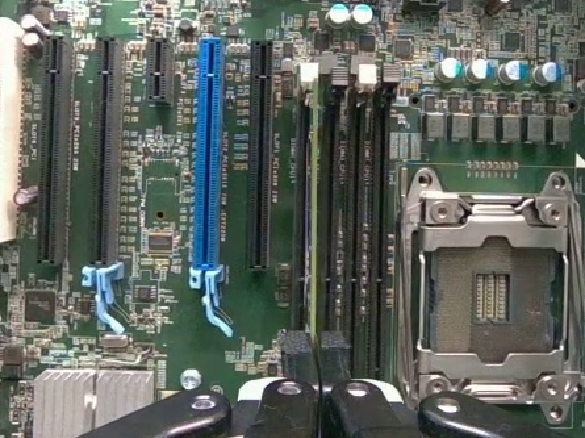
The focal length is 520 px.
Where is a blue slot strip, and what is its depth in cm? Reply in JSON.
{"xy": [207, 270], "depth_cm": 20.0}
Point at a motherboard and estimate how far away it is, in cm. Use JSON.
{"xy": [218, 149], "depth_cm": 20.6}
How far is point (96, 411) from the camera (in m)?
0.198
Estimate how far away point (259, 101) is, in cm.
20.6
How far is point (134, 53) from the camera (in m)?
0.211
